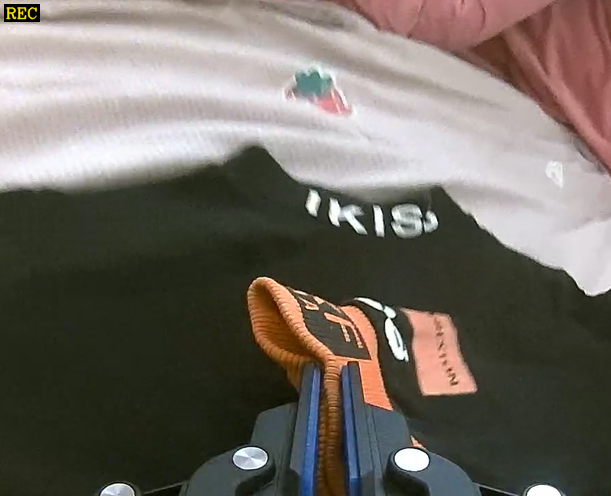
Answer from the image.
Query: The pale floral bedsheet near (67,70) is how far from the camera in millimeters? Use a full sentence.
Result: Looking through the camera, the pale floral bedsheet near (67,70) is about 256 mm away.
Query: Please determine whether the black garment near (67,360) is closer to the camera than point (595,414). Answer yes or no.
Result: Yes
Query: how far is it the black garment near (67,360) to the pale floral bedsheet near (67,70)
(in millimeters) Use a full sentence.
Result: A straight line from the black garment near (67,360) to the pale floral bedsheet near (67,70) would be 225 mm long.
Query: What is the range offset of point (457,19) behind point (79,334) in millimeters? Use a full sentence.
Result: Measured from the camera, point (457,19) sits behind point (79,334) by 234 mm.
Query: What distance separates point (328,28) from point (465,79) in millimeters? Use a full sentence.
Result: A straight line from point (328,28) to point (465,79) would be 162 mm long.
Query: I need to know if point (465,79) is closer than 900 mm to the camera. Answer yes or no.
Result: Yes
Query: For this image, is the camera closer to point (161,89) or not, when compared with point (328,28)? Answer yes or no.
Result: Yes
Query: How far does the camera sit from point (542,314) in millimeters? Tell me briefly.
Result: From the lens, point (542,314) is about 247 mm away.
